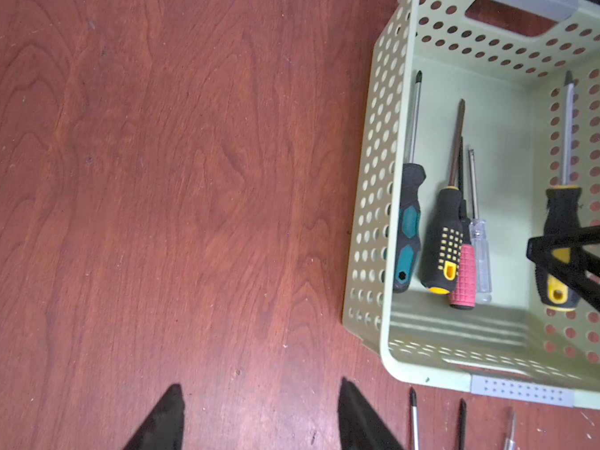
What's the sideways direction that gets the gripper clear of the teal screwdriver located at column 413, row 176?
Left
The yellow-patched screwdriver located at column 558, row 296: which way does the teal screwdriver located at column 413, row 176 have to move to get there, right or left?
Right
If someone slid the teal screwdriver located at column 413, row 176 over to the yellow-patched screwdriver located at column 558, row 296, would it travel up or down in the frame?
Down
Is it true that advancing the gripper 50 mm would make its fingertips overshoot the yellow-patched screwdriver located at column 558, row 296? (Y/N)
N
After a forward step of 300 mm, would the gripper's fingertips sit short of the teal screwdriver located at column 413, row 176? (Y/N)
N
